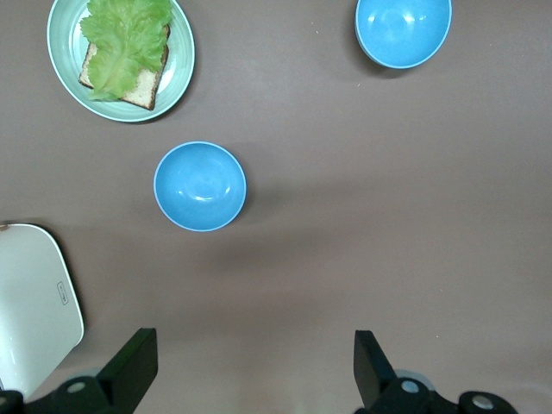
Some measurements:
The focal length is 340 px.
the blue bowl at (200,189) left/right from fingers: left: 112 millimeters
the blue bowl at (200,189) approach-axis distance ahead of gripper: 364 millimeters
in-hand camera vertical offset from the gripper's centerline to the blue bowl at (200,189): up: 64 millimeters
